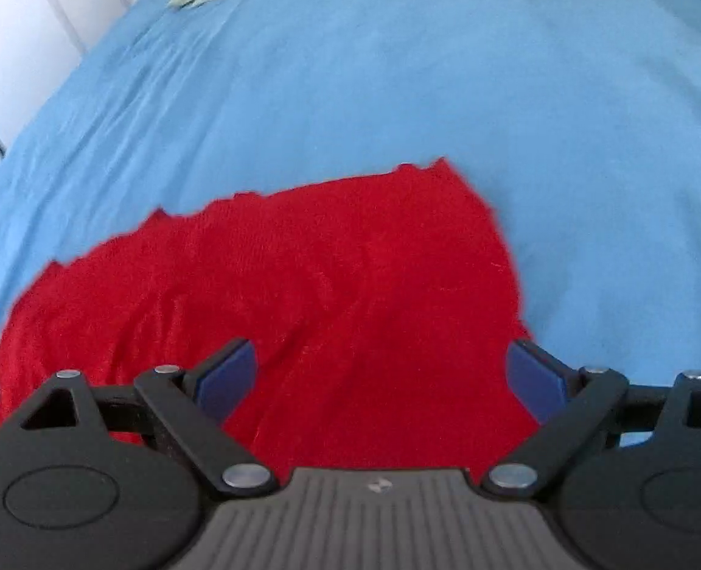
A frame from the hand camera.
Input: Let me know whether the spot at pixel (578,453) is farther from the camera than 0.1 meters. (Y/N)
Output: N
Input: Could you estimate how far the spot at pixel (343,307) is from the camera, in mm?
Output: Estimated at 250 millimeters.
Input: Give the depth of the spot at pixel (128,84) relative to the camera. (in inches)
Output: Close to 26 inches.
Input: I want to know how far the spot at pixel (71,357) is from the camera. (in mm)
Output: About 299 millimeters from the camera.
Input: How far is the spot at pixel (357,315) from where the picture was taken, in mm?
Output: Estimated at 241 millimeters.
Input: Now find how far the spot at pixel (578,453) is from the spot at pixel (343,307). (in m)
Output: Roughly 0.19 meters in a straight line.
